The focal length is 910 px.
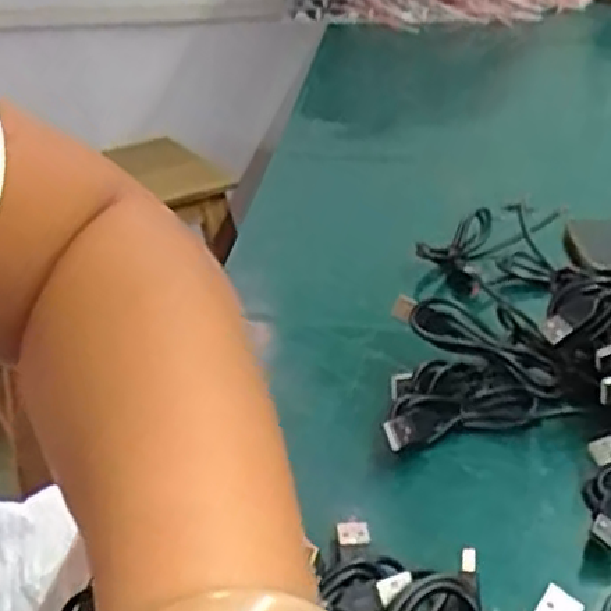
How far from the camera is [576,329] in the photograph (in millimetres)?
435

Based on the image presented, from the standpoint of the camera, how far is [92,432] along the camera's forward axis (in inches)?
9.43

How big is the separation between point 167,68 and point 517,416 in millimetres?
1152

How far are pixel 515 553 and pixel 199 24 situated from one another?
3.938ft

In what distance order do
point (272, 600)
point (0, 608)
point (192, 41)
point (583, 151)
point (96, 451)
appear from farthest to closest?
point (192, 41)
point (583, 151)
point (0, 608)
point (96, 451)
point (272, 600)

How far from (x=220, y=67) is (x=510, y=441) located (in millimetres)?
1111

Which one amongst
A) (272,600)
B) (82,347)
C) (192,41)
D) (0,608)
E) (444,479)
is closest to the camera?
(272,600)

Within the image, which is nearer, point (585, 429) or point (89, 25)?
point (585, 429)

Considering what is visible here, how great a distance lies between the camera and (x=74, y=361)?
0.860ft

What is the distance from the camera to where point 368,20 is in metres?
1.240

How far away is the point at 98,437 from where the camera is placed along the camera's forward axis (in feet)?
0.773

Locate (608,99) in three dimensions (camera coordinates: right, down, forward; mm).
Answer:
(377, -256, 1108)

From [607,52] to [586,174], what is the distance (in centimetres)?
20.0

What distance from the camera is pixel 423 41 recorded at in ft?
4.039

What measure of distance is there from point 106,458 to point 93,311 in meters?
0.053

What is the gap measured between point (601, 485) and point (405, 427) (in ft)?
0.288

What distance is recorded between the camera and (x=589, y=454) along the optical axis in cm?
40.4

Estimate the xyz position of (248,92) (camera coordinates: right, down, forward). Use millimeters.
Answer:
(-88, -329, 1408)

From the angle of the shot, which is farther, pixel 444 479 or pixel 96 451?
pixel 444 479

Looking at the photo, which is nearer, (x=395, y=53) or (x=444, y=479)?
(x=444, y=479)

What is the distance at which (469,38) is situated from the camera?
1.206m

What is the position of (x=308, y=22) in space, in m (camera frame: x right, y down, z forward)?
(0.004, -0.398, 1.277)

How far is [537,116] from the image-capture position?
120.0 centimetres
